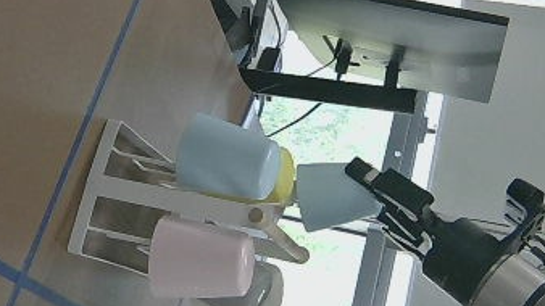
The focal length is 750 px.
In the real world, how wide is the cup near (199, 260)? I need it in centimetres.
6.5
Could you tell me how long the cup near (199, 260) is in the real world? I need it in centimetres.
9.2
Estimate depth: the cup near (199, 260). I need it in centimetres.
65.9
